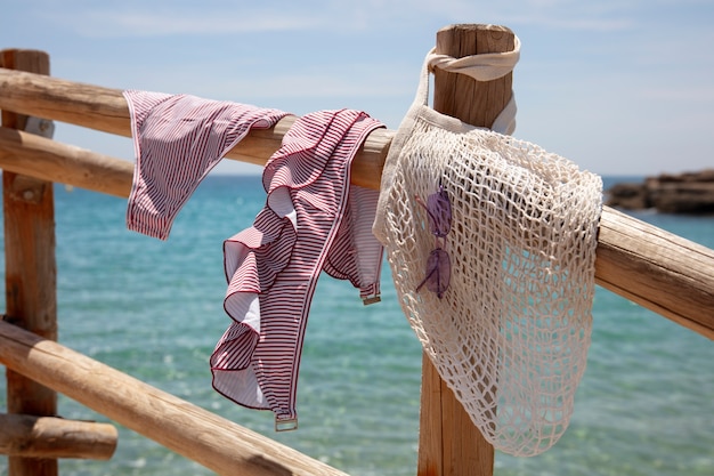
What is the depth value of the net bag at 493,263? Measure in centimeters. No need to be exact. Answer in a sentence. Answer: Relative to the camera, the net bag at 493,263 sits at a depth of 142 centimetres.
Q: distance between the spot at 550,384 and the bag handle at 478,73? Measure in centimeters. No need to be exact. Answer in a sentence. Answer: The 3D distance between the spot at 550,384 and the bag handle at 478,73 comes to 41 centimetres.
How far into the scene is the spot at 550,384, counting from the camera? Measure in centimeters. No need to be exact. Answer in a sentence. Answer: Measured from the camera, the spot at 550,384 is 140 centimetres away.
